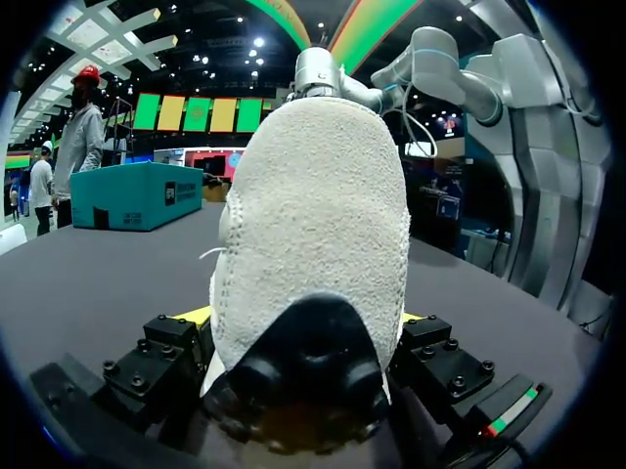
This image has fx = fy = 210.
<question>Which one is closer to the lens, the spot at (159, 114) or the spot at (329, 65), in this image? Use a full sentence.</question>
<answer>Comparing the spot at (159, 114) with the spot at (329, 65), the nearer to the camera is the spot at (329, 65).</answer>
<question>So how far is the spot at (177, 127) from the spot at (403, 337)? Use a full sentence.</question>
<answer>As the crow flies, the spot at (177, 127) to the spot at (403, 337) is 599.6 centimetres.</answer>
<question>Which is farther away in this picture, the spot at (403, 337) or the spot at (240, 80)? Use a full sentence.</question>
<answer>In terms of distance to the camera, between the spot at (403, 337) and the spot at (240, 80) the larger belongs to the spot at (240, 80).</answer>
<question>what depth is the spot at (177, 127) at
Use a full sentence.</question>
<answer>The estimated depth of the spot at (177, 127) from the camera is 412.8 centimetres.</answer>
